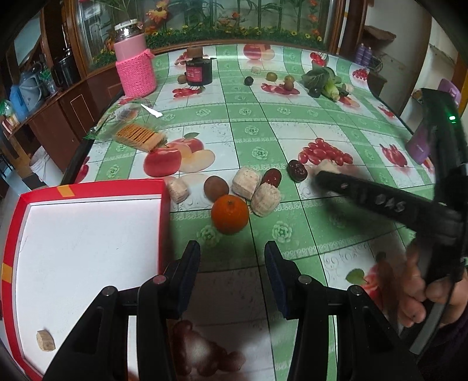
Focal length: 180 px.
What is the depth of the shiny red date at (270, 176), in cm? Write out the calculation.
Physical size ≈ 1.9 cm
Edges: (263, 175), (281, 179)
Size in pixels = √((281 − 263)² + (179 − 175)²) = 18 px
Distance = focal length × physical size ÷ size in pixels = 180 × 1.9 ÷ 18 = 19.0 cm
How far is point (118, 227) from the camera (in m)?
0.15
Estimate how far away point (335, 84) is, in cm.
33.5
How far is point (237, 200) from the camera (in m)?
0.15
